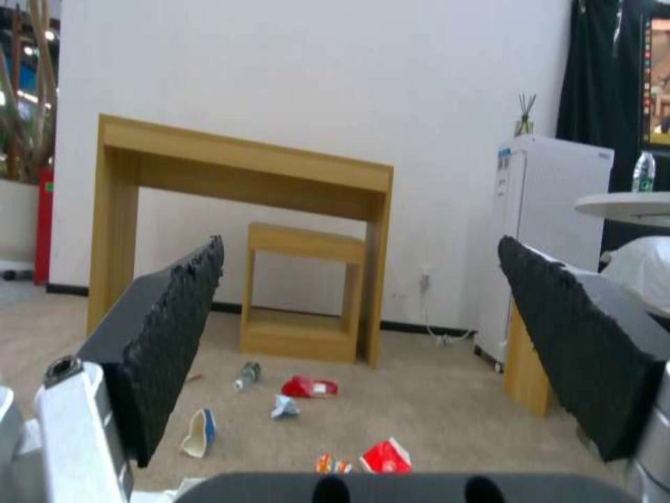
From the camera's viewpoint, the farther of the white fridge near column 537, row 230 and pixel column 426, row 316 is pixel column 426, row 316.
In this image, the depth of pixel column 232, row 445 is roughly three feet.
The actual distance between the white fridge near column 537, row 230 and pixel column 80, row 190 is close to eight feet.
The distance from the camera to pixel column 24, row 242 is seven feet.
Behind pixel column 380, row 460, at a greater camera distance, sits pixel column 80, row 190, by three feet.
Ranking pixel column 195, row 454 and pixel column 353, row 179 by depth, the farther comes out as pixel column 353, row 179.
